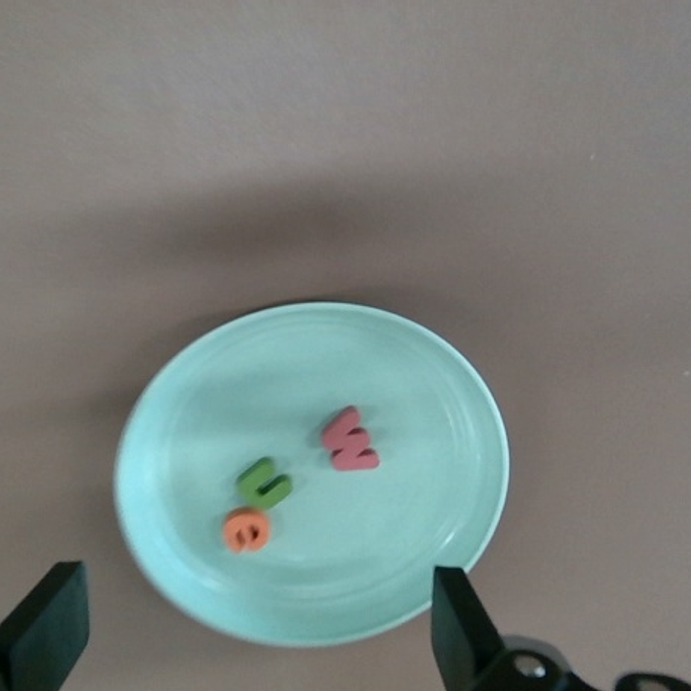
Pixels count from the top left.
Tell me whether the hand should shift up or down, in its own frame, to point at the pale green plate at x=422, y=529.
down

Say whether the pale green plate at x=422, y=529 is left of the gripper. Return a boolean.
false

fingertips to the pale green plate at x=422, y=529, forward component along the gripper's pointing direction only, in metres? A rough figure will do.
about 0.16 metres

